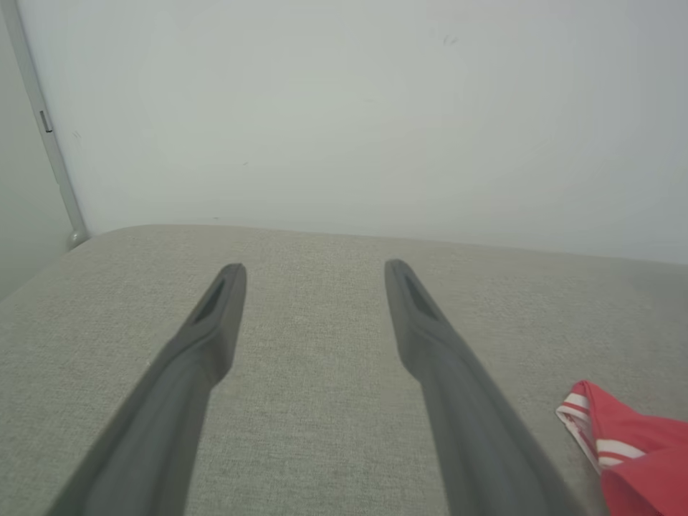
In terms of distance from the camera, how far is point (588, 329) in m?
0.335

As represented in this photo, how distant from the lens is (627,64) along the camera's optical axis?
1.670 feet

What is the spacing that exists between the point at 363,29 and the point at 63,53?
48.3 cm

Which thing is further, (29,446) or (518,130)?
(518,130)

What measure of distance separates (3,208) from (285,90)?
1.590ft

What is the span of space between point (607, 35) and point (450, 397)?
653 mm

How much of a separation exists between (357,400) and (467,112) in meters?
0.483

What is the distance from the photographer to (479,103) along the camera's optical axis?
0.547 m

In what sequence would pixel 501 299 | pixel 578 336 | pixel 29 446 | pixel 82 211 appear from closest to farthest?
pixel 29 446 → pixel 578 336 → pixel 501 299 → pixel 82 211

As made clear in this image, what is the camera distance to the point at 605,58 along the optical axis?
1.662 ft

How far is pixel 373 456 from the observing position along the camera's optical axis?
22.1 centimetres

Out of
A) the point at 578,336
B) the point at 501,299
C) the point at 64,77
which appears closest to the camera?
the point at 578,336

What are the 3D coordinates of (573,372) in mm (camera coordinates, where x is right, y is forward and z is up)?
(184, 288, -92)

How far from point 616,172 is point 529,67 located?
243 mm

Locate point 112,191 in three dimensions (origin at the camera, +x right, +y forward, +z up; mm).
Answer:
(-450, 661, 129)

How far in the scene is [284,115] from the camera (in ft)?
1.873

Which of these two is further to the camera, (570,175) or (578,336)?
(570,175)

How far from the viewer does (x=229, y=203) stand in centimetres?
66.1

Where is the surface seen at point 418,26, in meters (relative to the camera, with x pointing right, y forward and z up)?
(0.106, 0.496, 0.334)

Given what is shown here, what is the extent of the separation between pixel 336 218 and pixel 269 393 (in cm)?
44.5

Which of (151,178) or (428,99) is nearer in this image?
(428,99)

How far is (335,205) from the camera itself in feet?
2.126

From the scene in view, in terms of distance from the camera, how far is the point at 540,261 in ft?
1.496
